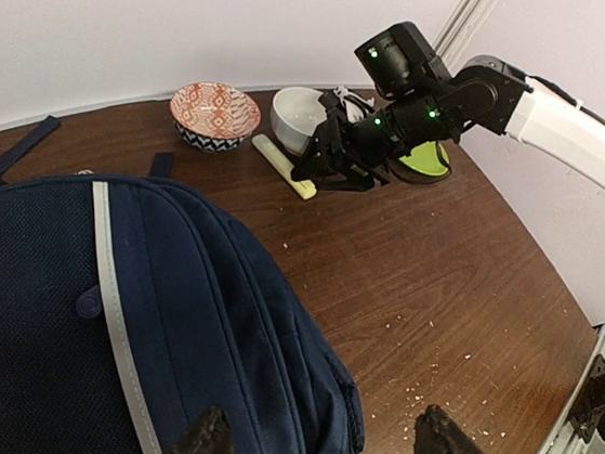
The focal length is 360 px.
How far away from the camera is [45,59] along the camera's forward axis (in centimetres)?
36.2

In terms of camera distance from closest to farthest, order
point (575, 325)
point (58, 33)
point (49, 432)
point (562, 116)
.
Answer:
point (49, 432), point (562, 116), point (58, 33), point (575, 325)

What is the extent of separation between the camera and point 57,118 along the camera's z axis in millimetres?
414

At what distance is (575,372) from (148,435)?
648 millimetres

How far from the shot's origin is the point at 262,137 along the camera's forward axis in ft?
1.642

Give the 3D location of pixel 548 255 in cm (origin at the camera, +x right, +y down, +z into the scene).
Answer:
(54.0, 5.9, 67.5)

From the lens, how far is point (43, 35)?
33.6cm

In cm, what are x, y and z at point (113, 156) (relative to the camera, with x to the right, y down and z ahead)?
(-23.7, -8.9, 41.0)

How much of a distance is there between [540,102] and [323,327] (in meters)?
0.313

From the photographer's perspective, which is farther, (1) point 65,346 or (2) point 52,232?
(2) point 52,232

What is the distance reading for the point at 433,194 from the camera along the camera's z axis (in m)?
0.590

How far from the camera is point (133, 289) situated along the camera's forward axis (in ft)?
0.563

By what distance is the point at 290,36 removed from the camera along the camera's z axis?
0.559 m

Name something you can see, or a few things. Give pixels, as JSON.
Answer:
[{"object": "white bowl", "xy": [294, 117]}]

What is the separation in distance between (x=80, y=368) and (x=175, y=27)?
1.519 feet

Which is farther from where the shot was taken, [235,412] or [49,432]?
[235,412]

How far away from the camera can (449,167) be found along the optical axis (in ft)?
2.102

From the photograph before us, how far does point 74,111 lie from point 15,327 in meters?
0.413
